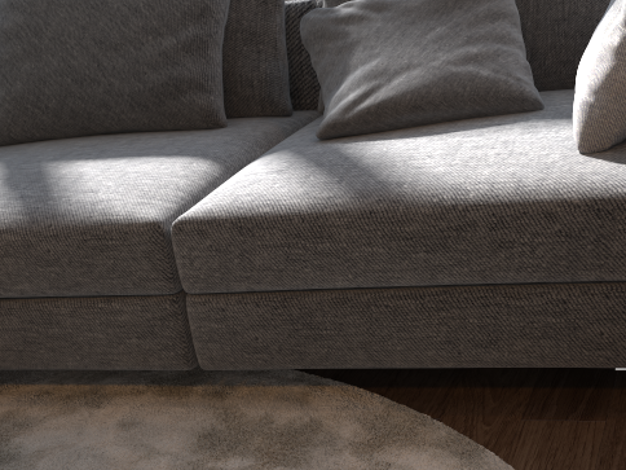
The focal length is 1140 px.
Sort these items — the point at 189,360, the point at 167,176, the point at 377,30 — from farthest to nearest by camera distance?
the point at 377,30 → the point at 167,176 → the point at 189,360

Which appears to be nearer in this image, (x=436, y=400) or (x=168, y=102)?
(x=436, y=400)

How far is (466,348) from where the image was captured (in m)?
1.99

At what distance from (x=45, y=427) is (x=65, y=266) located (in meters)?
0.33

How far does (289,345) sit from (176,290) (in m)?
0.24

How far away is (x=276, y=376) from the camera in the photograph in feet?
7.71

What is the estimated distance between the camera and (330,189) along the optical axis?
208 centimetres

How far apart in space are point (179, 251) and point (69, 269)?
24 centimetres

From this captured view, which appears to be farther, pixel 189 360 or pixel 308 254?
pixel 189 360

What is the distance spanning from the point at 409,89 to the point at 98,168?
68 cm

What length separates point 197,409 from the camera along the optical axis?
2.25 m

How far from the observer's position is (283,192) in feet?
6.95

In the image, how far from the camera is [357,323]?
205 centimetres

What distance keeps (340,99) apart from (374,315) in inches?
23.6

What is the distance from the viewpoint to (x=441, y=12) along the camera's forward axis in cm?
252

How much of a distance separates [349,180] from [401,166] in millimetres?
101

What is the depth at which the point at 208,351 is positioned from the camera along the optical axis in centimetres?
218

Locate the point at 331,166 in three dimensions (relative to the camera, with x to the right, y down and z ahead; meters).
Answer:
(0.04, -0.13, 2.21)

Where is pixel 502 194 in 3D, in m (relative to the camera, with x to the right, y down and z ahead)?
(0.32, -0.07, 1.93)

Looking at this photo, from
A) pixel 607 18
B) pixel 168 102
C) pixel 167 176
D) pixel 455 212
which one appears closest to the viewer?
pixel 455 212

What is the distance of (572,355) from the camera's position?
6.35 feet

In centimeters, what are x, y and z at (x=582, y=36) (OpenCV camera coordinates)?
(59, -43, 253)
